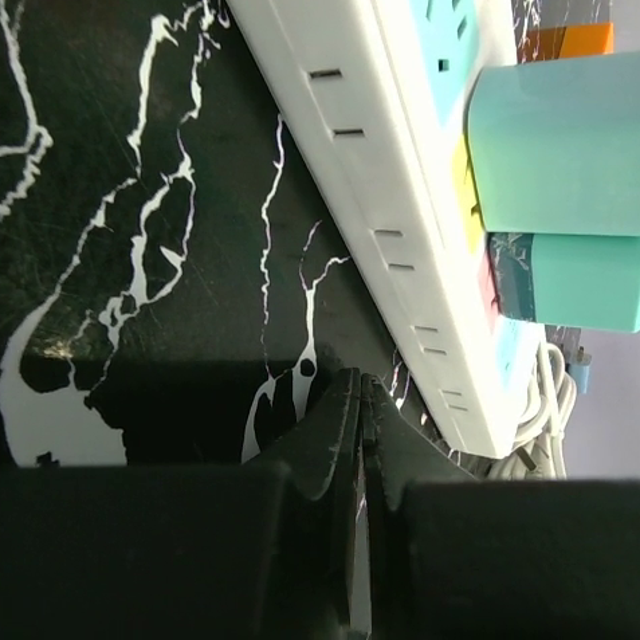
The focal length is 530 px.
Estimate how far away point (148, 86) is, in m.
0.083
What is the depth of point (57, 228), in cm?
7.3
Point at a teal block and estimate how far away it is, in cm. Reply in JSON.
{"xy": [564, 133], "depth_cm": 11.6}
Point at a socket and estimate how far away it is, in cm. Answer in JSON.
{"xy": [448, 26], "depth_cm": 10.9}
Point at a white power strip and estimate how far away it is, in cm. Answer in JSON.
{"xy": [337, 57], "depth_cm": 9.2}
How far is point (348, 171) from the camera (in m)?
0.115
